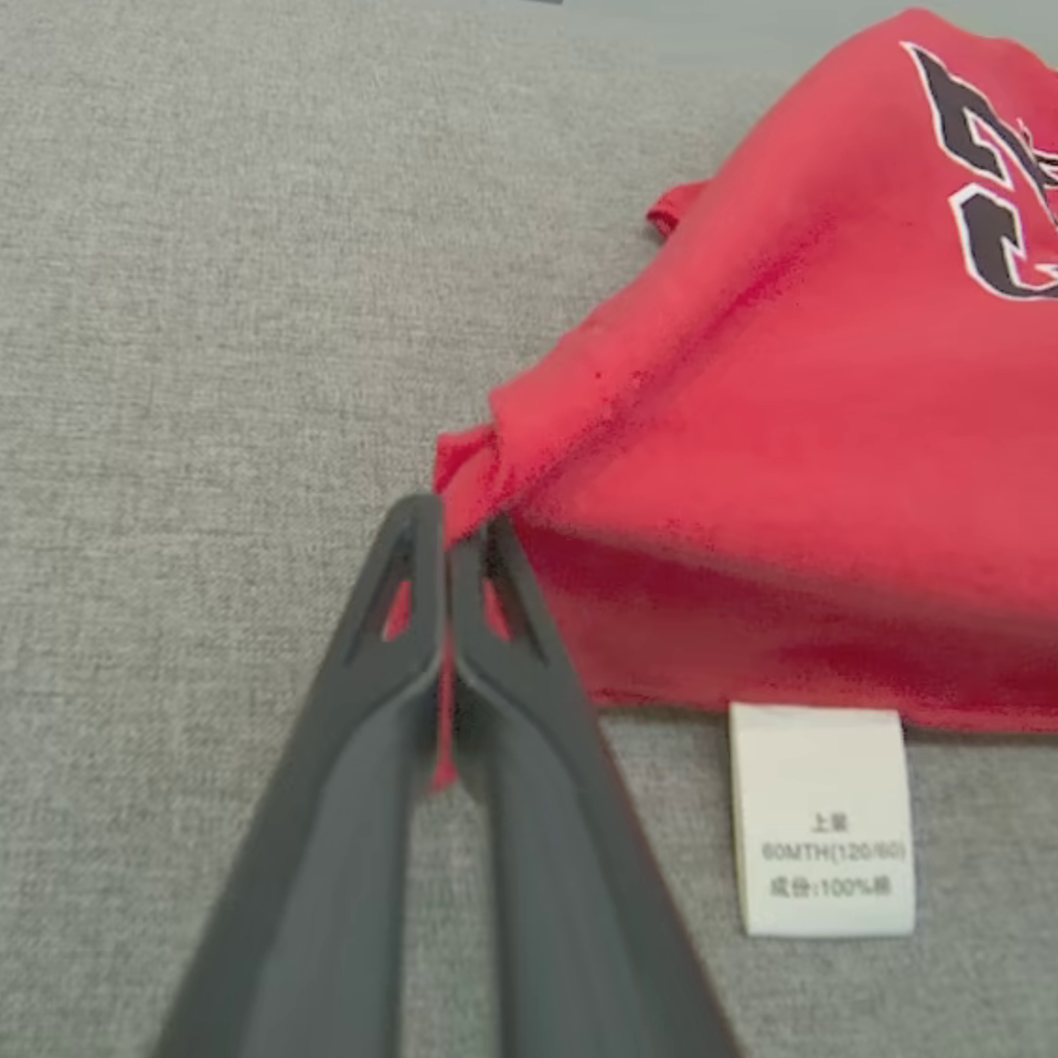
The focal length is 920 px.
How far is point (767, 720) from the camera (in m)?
0.142
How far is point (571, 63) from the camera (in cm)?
30.3
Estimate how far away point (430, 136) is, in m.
0.248
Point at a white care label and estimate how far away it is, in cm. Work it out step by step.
Position in the image: (821, 767)
Edges: (818, 708), (828, 936)
Size in the image = sqrt((828 - 818)**2 + (936 - 708)**2) = 228 px
Real size ~ 3.3 cm
Depth = focal length * real size / size in the image = 920 * 3.3 / 228 = 13.3 cm
